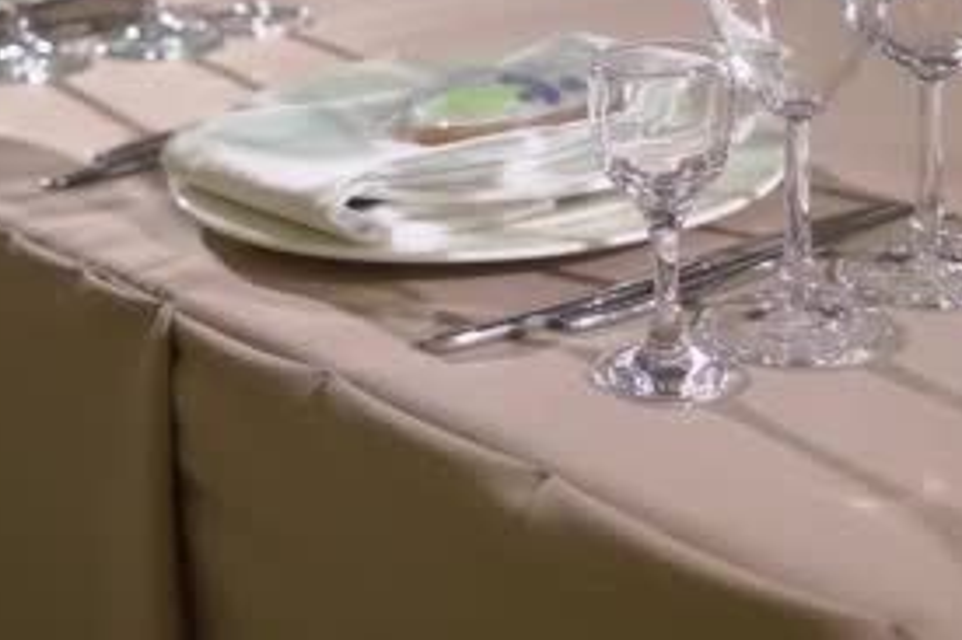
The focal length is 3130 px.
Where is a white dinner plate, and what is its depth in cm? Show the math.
Location: (512, 236)
Endpoints: (197, 222), (778, 180)
Size in the image = √((778 − 197)² + (222 − 180)²) = 583 px
Physical size ≈ 21.8 cm
Distance from the camera = focal length × physical size / size in the image = 3130 × 21.8 / 583 = 117.0 cm
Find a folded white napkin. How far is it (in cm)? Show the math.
Location: (386, 162)
Endpoints: (166, 159), (592, 155)
Size in the image = √((592 − 166)² + (159 − 155)²) = 426 px
Physical size ≈ 16.3 cm
Distance from the camera = focal length × physical size / size in the image = 3130 × 16.3 / 426 = 119.8 cm
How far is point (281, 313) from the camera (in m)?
1.118
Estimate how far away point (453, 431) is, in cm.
102.5
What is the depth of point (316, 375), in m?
1.068
